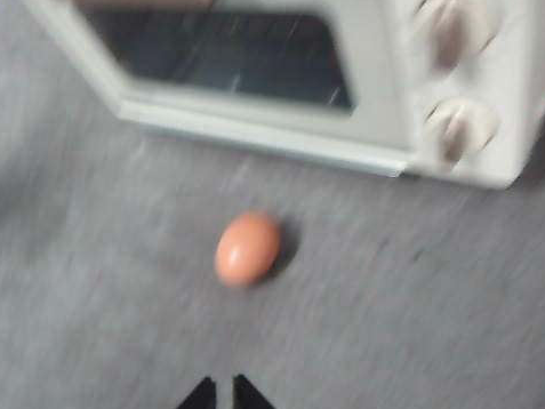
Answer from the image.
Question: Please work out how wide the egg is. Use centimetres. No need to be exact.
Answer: 4 cm

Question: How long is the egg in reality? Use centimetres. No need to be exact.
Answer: 6 cm

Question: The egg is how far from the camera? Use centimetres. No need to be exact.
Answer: 37 cm

